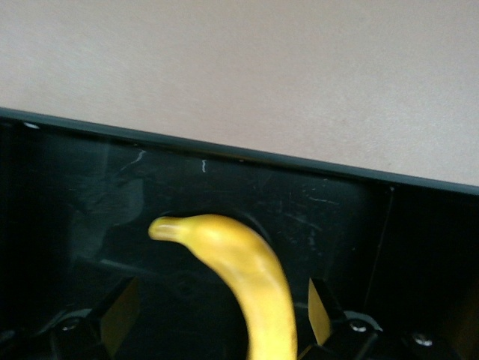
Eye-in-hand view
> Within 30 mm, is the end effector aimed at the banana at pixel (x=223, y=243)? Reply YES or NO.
YES.
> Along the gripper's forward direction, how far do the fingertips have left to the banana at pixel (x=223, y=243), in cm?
3.7 cm more.
